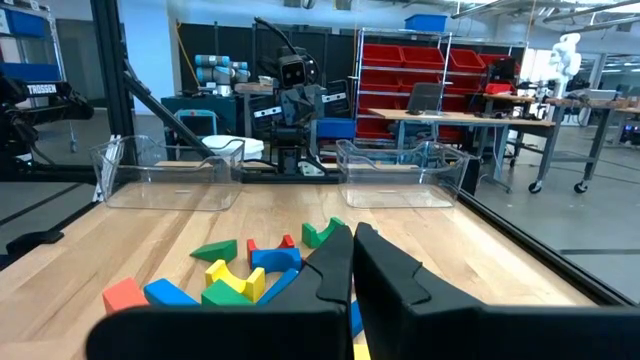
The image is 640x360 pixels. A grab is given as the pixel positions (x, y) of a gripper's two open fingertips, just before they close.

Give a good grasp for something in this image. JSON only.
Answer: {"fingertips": [[298, 235], [319, 244]]}

